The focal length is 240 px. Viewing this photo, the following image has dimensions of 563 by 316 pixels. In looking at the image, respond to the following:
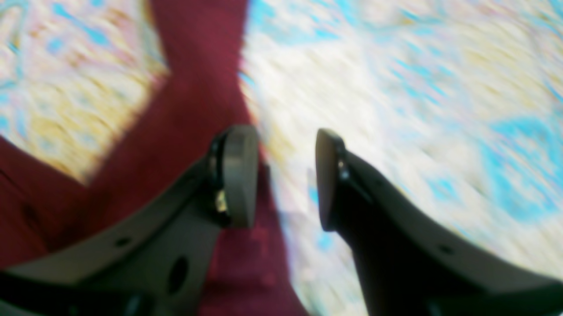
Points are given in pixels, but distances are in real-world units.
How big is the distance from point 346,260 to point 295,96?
13.5 centimetres

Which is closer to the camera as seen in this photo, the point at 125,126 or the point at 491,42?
the point at 125,126

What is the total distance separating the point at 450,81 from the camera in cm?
21.1

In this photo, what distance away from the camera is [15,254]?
0.530 feet

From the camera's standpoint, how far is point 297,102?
195mm

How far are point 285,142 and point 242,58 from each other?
0.252 feet

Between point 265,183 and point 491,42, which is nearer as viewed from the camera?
point 265,183

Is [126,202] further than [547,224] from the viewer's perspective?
No

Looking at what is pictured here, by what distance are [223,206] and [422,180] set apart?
17.5 centimetres

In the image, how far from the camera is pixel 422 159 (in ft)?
0.66

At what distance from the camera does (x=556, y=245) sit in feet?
0.67

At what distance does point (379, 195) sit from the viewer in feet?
0.24

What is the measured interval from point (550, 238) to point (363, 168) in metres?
0.24

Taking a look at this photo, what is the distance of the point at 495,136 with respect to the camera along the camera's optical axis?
0.21 metres

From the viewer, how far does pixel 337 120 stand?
0.20 metres

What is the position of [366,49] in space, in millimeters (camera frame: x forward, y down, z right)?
(207, -94, 73)

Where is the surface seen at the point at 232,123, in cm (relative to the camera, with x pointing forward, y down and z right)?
(18.8, -2.8, -3.8)

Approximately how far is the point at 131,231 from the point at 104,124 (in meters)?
0.16

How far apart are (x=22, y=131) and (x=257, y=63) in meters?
0.18

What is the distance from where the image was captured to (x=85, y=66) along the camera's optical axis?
0.595ft

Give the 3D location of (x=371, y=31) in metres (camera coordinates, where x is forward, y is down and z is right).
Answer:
(0.209, -0.111, 0.078)
